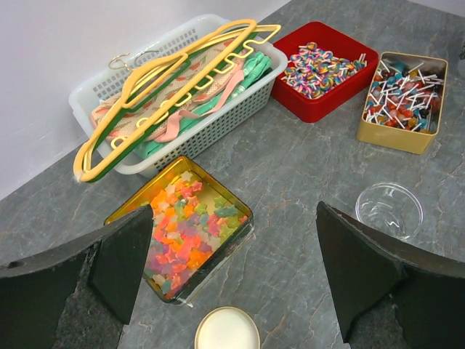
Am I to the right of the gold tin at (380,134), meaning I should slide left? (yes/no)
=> No.
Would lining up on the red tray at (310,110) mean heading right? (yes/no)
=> Yes.
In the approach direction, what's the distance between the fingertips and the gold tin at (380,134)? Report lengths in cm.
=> 27.6 cm.
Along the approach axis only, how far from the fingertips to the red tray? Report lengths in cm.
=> 34.1 cm.
